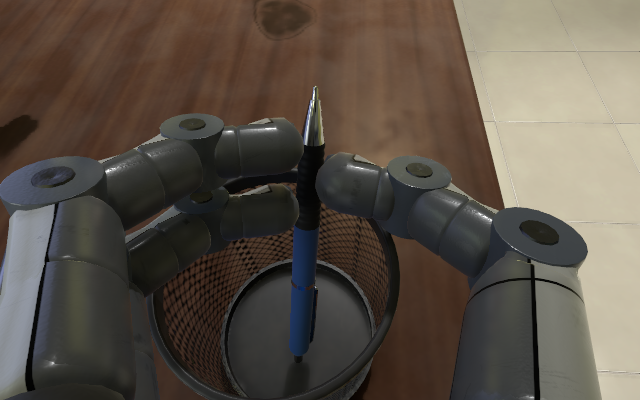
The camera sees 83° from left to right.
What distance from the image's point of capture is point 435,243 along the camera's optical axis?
95 millimetres

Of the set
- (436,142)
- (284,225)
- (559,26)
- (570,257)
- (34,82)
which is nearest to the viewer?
(570,257)

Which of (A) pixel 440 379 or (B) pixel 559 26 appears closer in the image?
(A) pixel 440 379

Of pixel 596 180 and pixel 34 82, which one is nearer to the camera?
pixel 34 82

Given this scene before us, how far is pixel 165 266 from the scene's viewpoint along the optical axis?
0.306 ft

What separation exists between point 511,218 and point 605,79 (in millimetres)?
1724

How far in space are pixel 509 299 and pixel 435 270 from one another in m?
0.155

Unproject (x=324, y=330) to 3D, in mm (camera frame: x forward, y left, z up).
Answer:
(198, -2, -71)

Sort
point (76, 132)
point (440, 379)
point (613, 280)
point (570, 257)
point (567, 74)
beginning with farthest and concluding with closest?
point (567, 74) > point (613, 280) > point (76, 132) > point (440, 379) > point (570, 257)

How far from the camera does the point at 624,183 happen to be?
1.125 meters

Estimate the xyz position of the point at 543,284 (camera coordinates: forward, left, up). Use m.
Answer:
(0.068, -0.042, -0.016)

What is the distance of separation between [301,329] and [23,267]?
0.419 ft

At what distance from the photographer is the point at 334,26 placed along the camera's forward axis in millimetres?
356

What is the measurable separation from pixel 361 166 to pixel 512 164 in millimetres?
1246

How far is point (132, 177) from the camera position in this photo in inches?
3.05

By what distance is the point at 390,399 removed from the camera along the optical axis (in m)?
0.181

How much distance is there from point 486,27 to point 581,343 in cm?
184.9

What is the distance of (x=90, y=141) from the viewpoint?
0.286 meters

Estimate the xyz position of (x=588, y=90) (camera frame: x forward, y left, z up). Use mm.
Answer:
(1351, -1002, 409)

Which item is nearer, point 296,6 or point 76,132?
point 76,132

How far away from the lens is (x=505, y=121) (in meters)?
1.286

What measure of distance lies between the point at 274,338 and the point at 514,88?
148.9 centimetres

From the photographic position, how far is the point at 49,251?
5.4cm
